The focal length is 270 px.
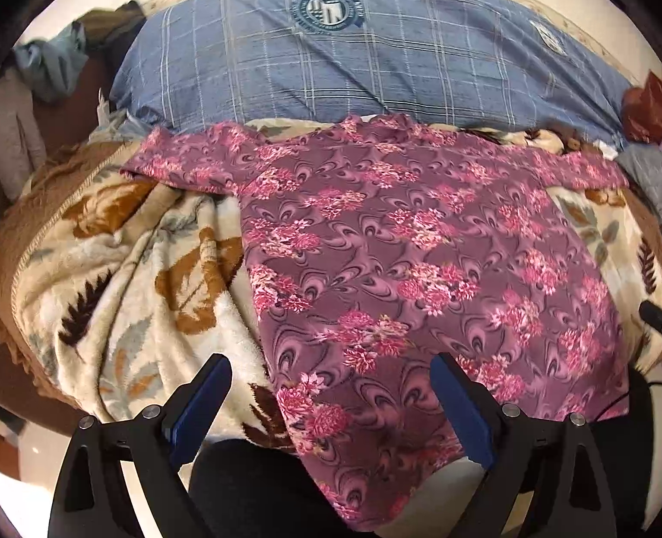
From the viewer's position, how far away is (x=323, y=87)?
46.5cm

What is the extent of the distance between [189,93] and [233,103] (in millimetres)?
131

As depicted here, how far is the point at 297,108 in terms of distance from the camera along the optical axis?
0.494m

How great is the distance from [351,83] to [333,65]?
5.7 cm

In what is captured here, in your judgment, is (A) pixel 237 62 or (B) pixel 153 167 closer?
(B) pixel 153 167

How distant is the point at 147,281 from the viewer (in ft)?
0.884

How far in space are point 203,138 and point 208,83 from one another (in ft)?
0.740

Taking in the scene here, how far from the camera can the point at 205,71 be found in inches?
17.79

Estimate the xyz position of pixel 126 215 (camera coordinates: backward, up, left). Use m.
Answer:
(-0.299, 0.082, 0.299)

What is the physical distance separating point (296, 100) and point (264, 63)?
0.410 feet

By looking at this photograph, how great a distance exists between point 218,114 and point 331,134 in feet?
0.976

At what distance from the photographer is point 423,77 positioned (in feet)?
1.379

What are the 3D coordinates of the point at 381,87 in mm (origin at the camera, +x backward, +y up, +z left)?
(-447, 374, -104)

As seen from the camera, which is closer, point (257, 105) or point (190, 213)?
point (190, 213)

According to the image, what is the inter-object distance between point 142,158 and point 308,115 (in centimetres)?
34.3

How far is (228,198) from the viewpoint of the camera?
0.352 meters

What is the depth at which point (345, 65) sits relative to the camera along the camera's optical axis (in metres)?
0.434

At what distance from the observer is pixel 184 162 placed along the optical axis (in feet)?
1.139

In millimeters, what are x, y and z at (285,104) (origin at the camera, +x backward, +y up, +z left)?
(-492, 356, 96)

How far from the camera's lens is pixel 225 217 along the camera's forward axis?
328 mm

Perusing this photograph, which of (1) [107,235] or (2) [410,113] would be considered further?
(2) [410,113]
